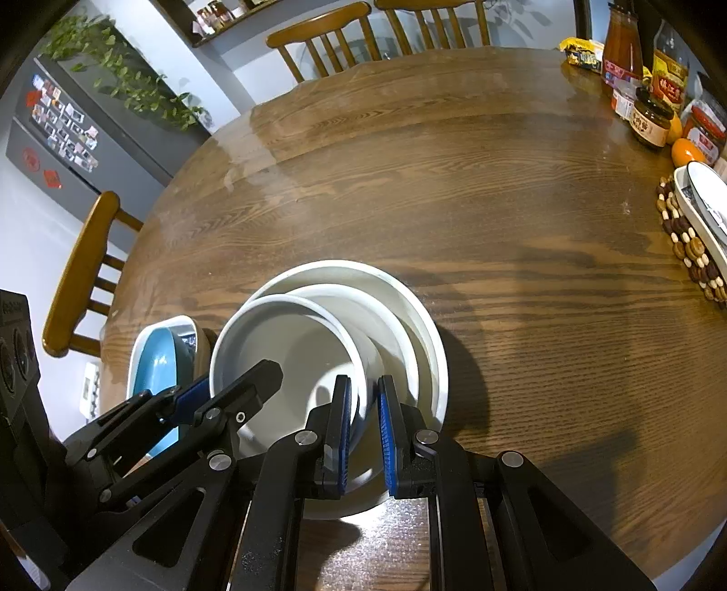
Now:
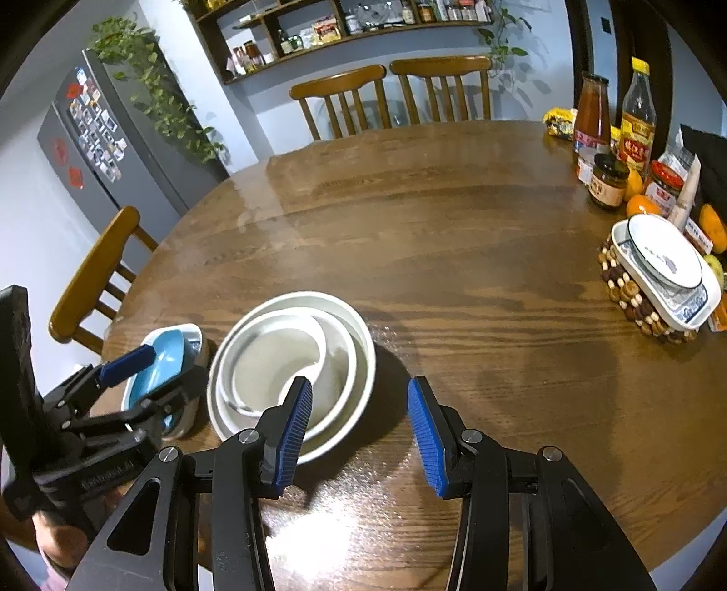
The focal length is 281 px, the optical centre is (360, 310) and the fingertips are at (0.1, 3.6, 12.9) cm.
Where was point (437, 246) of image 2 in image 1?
[477, 183]
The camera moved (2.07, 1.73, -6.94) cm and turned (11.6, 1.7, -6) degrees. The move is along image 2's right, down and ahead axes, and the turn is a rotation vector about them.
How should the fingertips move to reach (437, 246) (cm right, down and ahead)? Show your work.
In image 1: (477, 183)
Lens distortion: too large to triangulate
Depth by eye ≈ 30.8 cm
Right of the camera ≈ 8.8 cm
Down from the camera ≈ -7.4 cm
From the fingertips = (right, down, depth) - fingertips = (8.8, -7.4, 30.8) - (0.1, 3.6, 12.9) = (8.7, -11.0, 17.9) cm
Between the fingers? no
